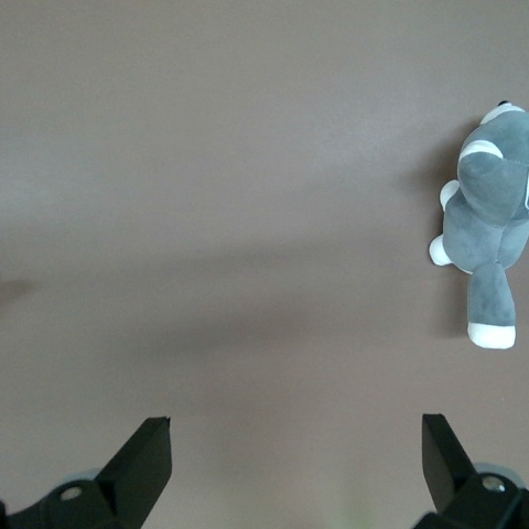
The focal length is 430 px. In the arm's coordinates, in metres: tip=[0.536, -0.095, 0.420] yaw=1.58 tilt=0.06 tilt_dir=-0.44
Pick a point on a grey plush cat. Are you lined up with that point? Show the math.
Grey plush cat: pixel (521, 162)
Where the gripper would land: (320, 258)
Error right in the image ≈ 0.199 m
Error up in the image ≈ 0.114 m
Image right, in the arm's axes = (cos(yaw), sin(yaw)) = (cos(1.58), sin(1.58)) = (-0.009, 1.000)
Image up, in the arm's axes = (-sin(yaw), cos(yaw)) = (-1.000, -0.009)
Move = error right × image right + error up × image up = 0.199 × (-0.009, 1.000) + 0.114 × (-1.000, -0.009) = (-0.116, 0.198) m
Target = tip + move = (0.536, -0.095) + (-0.116, 0.198) = (0.420, 0.103) m
Distance to move = √((-0.116)² + 0.198²) = 0.229 m
Lined up (within 0.02 m)? 0.229 ≥ 0.02, so no
